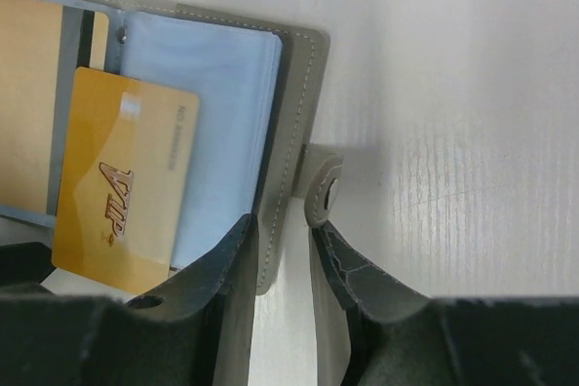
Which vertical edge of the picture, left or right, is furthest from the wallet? right
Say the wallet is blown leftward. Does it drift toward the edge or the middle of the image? the edge
